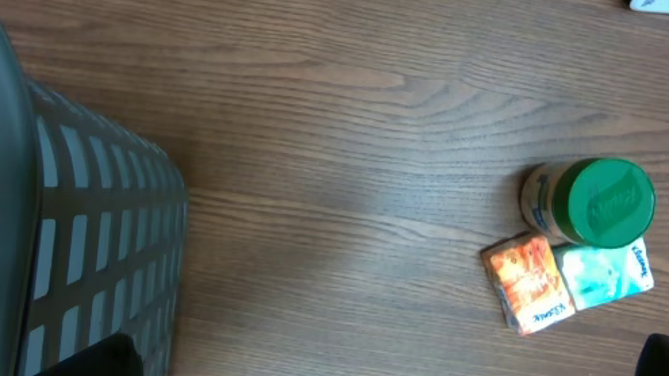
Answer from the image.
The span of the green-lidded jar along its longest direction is 0.098 metres.
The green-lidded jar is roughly 0.061 metres across.
